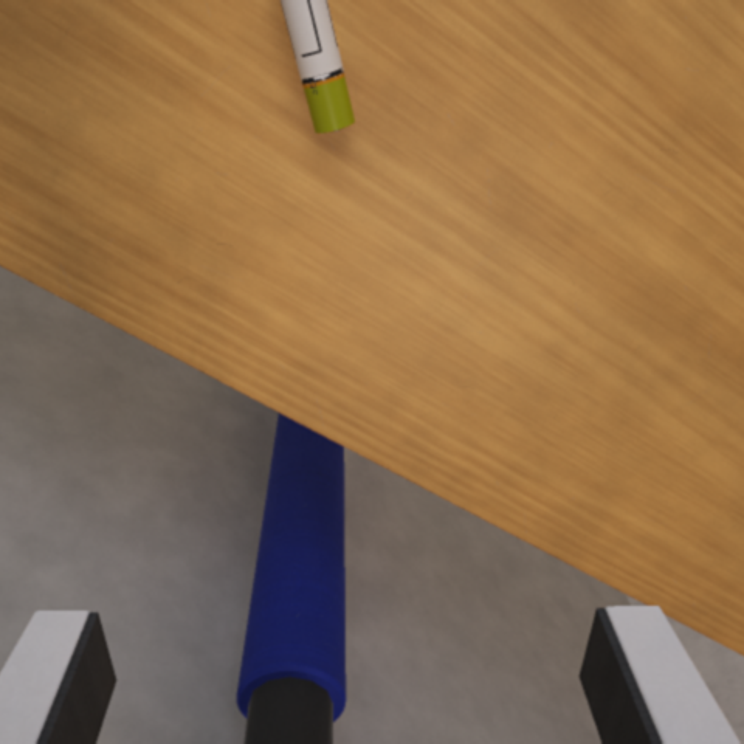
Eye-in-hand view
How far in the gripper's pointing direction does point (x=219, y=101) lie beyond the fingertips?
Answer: 287 mm
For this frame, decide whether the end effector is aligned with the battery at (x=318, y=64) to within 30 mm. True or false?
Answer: false
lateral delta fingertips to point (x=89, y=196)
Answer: left by 138 mm
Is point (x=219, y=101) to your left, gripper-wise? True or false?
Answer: true
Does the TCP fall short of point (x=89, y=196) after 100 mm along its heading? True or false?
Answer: true
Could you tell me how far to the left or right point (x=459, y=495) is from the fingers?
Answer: right by 80 mm
